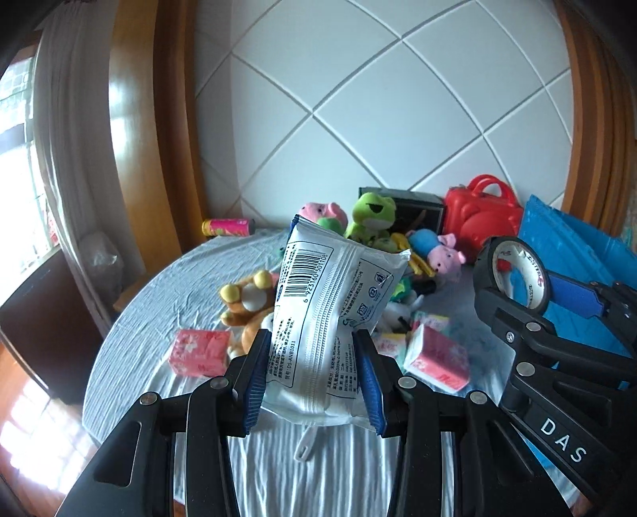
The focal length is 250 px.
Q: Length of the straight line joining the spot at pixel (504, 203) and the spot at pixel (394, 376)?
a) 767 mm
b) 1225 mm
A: a
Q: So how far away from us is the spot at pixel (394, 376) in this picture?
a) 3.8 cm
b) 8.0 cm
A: b
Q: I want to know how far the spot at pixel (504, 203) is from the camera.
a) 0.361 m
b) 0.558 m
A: b
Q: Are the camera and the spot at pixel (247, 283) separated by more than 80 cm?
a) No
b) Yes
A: a
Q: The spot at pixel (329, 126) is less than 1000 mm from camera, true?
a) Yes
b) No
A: a
